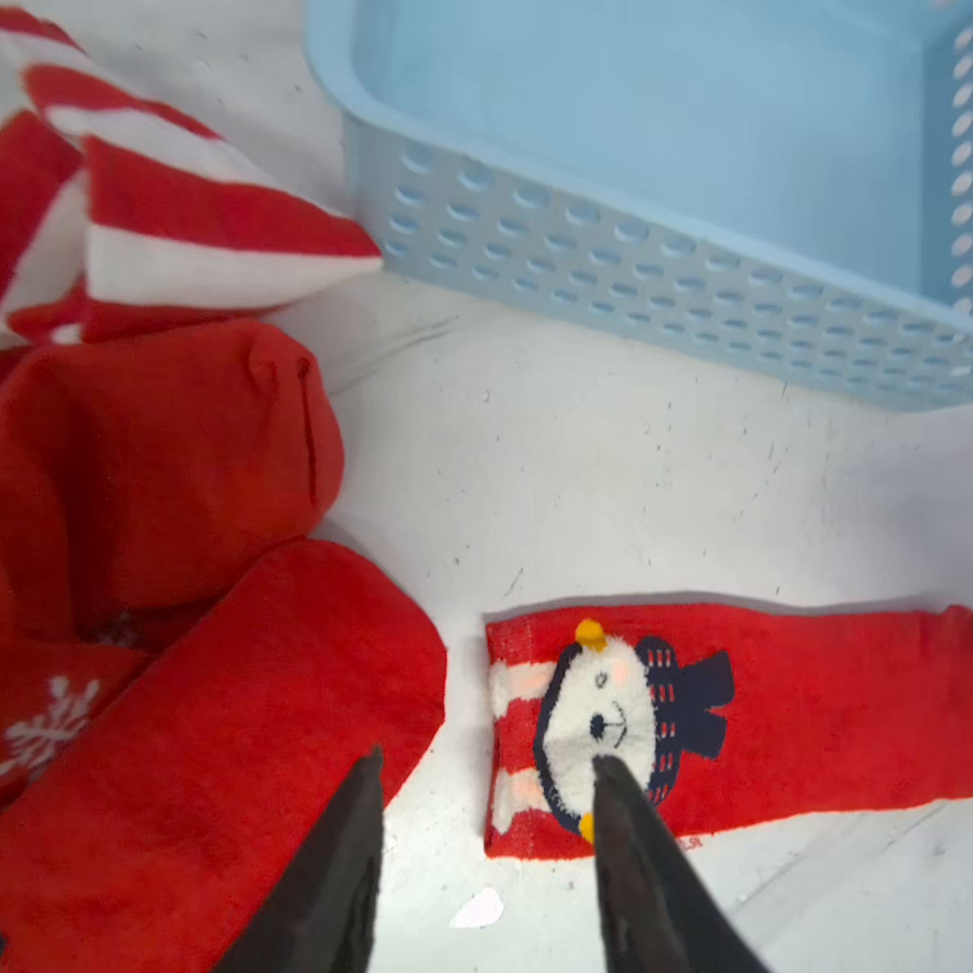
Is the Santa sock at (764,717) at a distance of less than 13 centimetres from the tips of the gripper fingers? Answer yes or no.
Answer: No
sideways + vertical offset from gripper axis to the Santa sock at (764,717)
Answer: Right 10.7 centimetres, then down 9.0 centimetres
